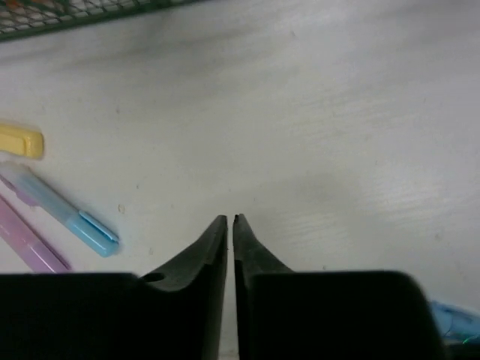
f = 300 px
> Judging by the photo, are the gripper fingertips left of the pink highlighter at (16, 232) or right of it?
Right.
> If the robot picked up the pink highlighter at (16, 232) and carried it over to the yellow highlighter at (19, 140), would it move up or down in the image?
Up.
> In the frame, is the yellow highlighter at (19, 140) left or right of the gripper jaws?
Left.
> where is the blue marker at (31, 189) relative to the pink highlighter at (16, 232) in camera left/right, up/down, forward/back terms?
Right 0.028 meters; up 0.039 meters; back 0.020 meters.
